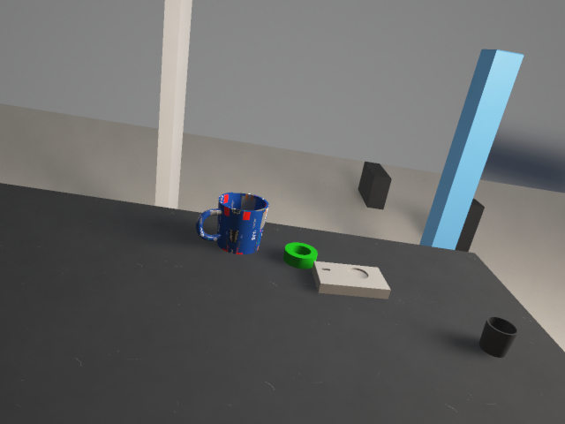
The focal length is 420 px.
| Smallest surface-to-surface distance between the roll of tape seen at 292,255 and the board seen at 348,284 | 0.5 centimetres |
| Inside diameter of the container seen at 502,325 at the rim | 3.4 centimetres |
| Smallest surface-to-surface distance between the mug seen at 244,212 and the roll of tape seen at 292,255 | 4.3 centimetres |
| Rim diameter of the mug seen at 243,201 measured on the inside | 7.4 centimetres |
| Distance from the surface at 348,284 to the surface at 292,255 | 10.1 centimetres |
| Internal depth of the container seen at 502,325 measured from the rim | 3.2 centimetres |
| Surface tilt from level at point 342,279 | 0 deg |
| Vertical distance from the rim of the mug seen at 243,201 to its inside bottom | 7.4 centimetres |
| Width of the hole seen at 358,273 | 3.2 centimetres |
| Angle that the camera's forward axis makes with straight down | 68 deg |
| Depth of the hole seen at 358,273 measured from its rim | 0.4 centimetres |
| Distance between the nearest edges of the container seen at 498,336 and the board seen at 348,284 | 12.8 centimetres |
